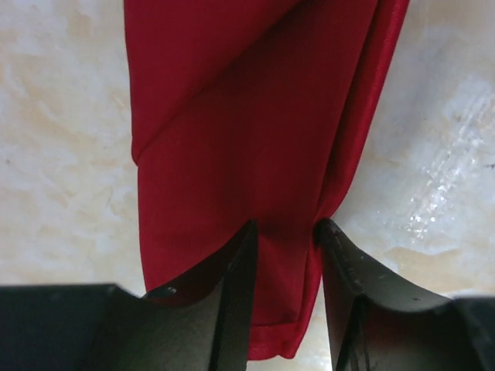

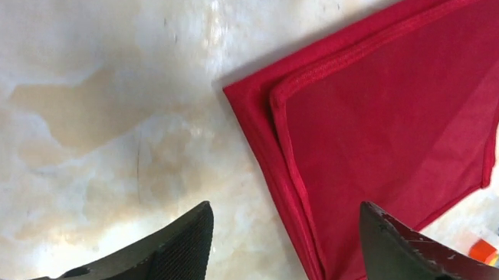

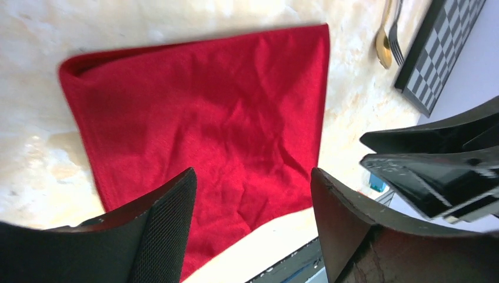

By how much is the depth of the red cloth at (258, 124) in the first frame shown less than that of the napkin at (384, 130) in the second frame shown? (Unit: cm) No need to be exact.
9 cm.

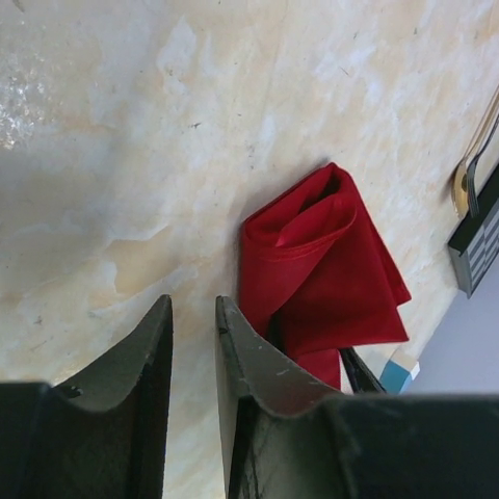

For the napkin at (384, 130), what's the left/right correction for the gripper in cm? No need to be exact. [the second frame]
7 cm right.

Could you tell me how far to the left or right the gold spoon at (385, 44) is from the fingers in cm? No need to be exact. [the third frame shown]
19 cm right.

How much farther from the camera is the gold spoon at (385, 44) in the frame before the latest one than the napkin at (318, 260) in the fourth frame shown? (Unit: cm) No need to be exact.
14 cm.

